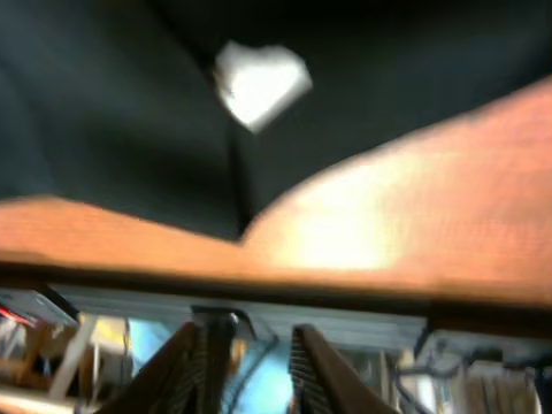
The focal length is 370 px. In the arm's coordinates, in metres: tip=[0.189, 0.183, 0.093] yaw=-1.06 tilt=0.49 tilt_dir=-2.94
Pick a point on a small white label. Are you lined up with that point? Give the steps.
Small white label: at (261, 78)
Spot straight below the gripper: (286, 101)
Offset right in the image ≈ -0.012 m
Offset up in the image ≈ 0.010 m
Image right, in the arm's axes = (cos(yaw), sin(yaw)) = (cos(-1.06), sin(-1.06)) = (0.489, -0.872)
Image up, in the arm's axes = (-sin(yaw), cos(yaw)) = (0.872, 0.489)
Move = offset right × image right + offset up × image up = -0.012 × (0.489, -0.872) + 0.010 × (0.872, 0.489) = (0.003, 0.015) m
Target = tip + move = (0.189, 0.183) + (0.003, 0.015) = (0.192, 0.198) m
Length of the move = √(0.003² + 0.015²) = 0.015 m
Lined up (within 0.02 m)? 0.015 < 0.02, so yes
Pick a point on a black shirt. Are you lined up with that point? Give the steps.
Black shirt: at (54, 104)
Spot straight below the gripper: (286, 101)
Offset right in the image ≈ -0.114 m
Offset up in the image ≈ -0.015 m
Image right, in the arm's axes = (cos(yaw), sin(yaw)) = (cos(-1.06), sin(-1.06)) = (0.489, -0.872)
Image up, in the arm's axes = (-sin(yaw), cos(yaw)) = (0.872, 0.489)
Move = offset right × image right + offset up × image up = -0.114 × (0.489, -0.872) + (-0.015) × (0.872, 0.489) = (-0.069, 0.092) m
Target = tip + move = (0.189, 0.183) + (-0.069, 0.092) = (0.120, 0.275) m
Length of the move = √((-0.069)² + 0.092²) = 0.115 m
Lined up (within 0.02 m)? 0.115 ≥ 0.02, so no
